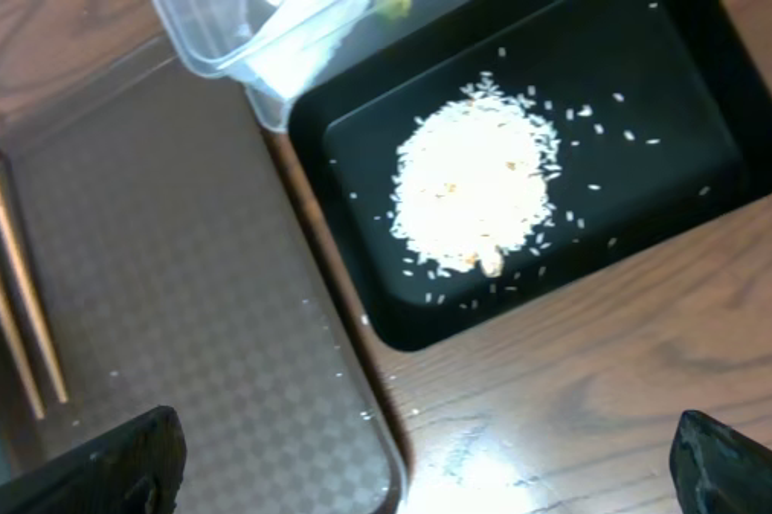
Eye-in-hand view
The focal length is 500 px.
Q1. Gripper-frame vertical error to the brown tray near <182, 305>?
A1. The gripper should go 11.3 cm down.

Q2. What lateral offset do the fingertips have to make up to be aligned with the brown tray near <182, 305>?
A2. My estimate is 18.9 cm left.

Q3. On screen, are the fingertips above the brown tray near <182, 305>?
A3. No.

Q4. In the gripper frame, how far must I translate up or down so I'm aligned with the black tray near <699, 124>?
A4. Moving 2.6 cm up aligns it.

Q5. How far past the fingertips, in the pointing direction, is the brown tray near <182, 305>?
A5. Still 26.7 cm.

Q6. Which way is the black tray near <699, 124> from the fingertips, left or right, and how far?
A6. Probably 17.8 cm right.

